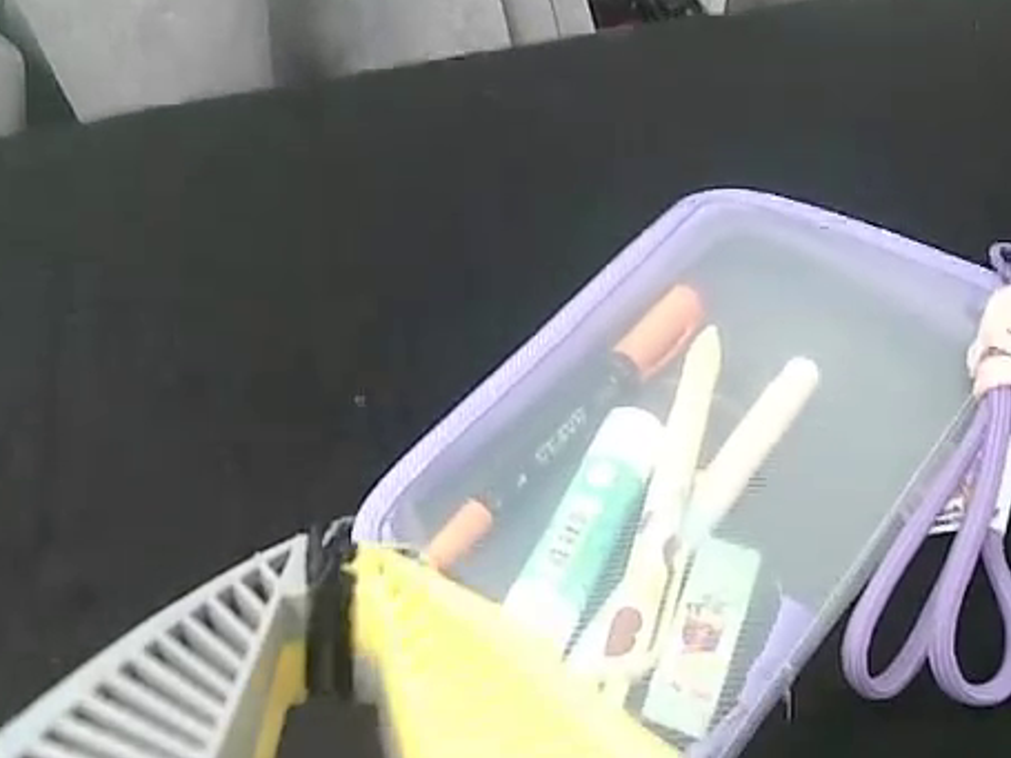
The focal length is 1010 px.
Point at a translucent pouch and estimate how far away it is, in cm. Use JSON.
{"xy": [687, 472], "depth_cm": 30.6}
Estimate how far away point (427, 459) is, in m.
0.316
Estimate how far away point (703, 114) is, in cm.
41.6
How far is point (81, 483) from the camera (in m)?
0.325
